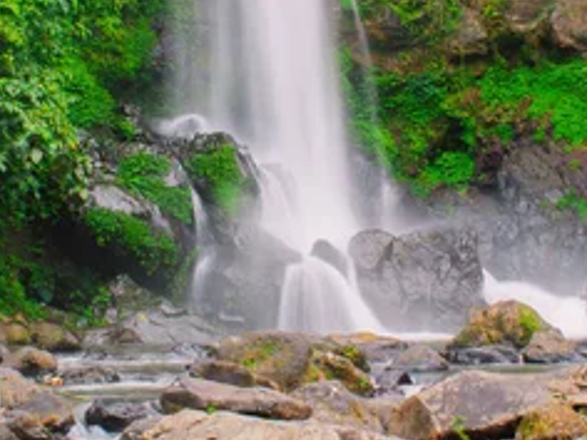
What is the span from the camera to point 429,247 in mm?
19525

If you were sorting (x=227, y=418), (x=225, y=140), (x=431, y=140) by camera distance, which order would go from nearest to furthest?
(x=227, y=418) < (x=225, y=140) < (x=431, y=140)

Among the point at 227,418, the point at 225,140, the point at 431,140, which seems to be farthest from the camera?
the point at 431,140

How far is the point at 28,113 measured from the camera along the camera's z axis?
14.8m

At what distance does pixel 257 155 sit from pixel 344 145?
233cm

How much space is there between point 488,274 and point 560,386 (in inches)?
550

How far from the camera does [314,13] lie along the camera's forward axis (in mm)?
24529

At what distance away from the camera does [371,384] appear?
11.1m

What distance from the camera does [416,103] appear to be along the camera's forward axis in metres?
24.8

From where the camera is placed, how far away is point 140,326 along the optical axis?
16807 mm

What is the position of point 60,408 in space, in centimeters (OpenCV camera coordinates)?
(-191, 155, 892)

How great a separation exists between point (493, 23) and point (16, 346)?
45.6ft

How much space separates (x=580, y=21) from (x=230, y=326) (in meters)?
11.2

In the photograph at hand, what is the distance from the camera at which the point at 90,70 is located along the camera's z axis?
21.1m

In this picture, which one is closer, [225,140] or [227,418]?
[227,418]

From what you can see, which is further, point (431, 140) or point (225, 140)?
point (431, 140)

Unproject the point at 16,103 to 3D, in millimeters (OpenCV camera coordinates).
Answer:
(-3839, -1619, 14806)

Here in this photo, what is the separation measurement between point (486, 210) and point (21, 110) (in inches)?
472

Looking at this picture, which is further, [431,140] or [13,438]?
[431,140]

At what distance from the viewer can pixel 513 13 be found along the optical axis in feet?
78.7

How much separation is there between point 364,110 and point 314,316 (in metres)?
7.97

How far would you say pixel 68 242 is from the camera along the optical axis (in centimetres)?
1806

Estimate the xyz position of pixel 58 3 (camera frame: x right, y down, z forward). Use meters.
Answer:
(-3.53, -3.25, 15.99)
